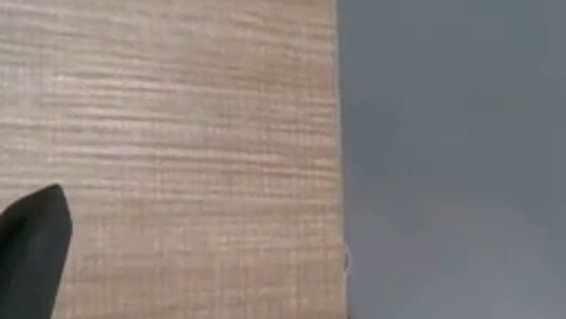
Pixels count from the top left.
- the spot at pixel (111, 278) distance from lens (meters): 0.252
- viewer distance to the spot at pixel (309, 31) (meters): 0.303
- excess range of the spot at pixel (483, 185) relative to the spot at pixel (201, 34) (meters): 0.889
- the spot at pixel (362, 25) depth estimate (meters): 1.141
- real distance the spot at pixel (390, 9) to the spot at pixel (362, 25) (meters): 0.061
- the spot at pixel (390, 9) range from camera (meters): 1.166
